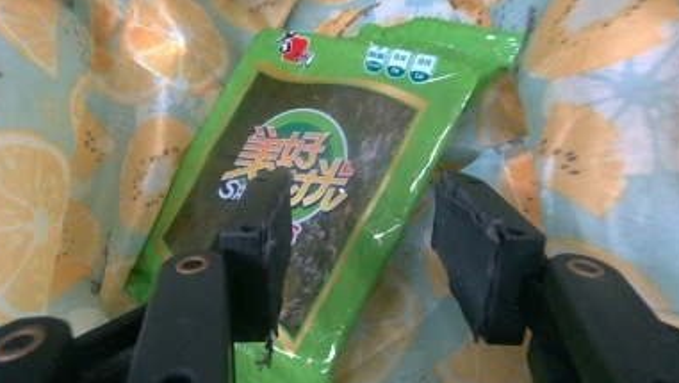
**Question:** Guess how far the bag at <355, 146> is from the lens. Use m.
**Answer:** Maybe 0.141 metres.

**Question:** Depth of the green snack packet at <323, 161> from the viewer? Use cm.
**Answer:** Estimated at 14.5 centimetres.

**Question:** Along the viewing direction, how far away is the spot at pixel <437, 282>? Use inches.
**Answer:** Roughly 4.7 inches from the viewpoint.

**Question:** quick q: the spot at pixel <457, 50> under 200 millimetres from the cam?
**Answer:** Yes

